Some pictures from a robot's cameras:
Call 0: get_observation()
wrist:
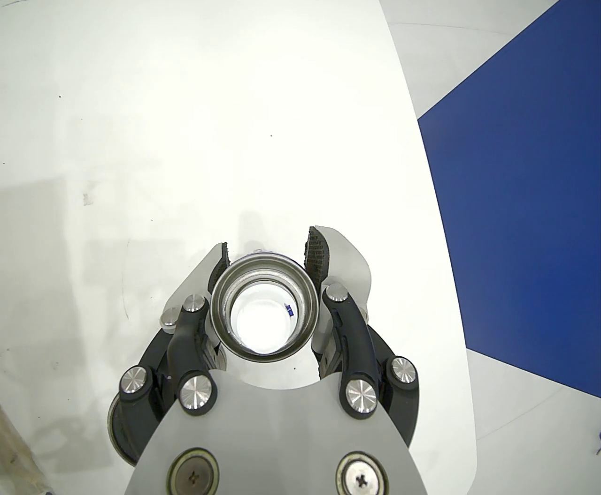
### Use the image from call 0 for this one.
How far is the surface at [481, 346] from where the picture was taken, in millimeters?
538

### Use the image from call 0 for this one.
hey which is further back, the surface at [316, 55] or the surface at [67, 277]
surface at [316, 55]

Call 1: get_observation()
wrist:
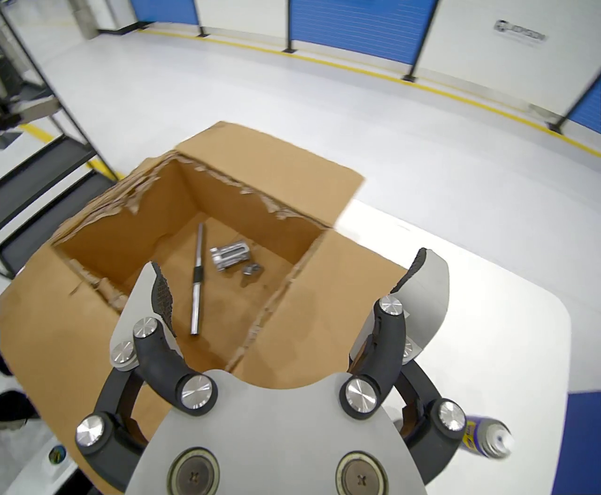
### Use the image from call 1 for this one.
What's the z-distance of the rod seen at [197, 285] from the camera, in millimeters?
396

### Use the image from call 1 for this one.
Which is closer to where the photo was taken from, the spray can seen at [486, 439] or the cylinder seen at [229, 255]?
spray can

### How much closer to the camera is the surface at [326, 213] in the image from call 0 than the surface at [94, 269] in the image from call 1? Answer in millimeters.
160

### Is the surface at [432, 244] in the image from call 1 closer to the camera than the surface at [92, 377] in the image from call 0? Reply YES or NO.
NO

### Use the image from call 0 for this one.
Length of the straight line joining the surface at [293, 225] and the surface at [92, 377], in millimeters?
187

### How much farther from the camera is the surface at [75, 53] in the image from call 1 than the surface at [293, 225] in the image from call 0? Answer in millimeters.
2651

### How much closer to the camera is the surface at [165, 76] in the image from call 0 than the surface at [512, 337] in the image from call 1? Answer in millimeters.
186

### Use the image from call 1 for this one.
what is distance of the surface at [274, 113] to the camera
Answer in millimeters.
1906

